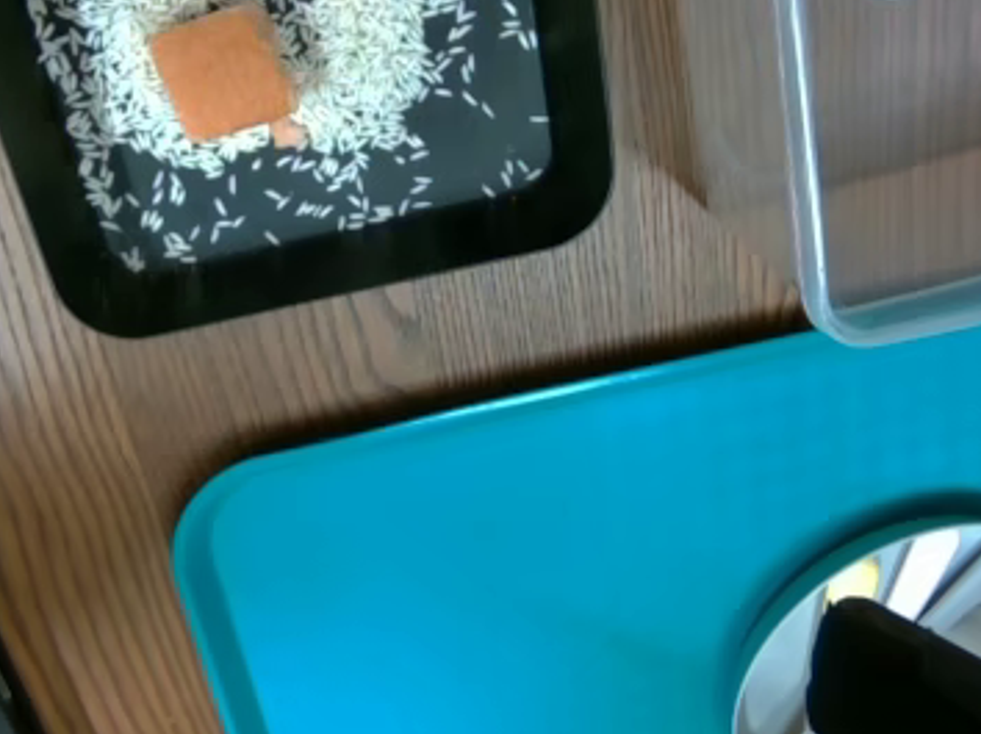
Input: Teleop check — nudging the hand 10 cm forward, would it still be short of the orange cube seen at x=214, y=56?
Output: yes
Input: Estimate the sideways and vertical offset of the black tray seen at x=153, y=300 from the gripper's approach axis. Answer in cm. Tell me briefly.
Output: Go 8.5 cm left and 6.7 cm down.
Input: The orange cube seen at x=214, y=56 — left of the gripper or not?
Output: yes
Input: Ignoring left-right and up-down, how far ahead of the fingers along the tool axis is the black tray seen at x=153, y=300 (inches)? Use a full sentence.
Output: The forward distance from the fingertips along the tool axis to the black tray seen at x=153, y=300 is 8.8 in.
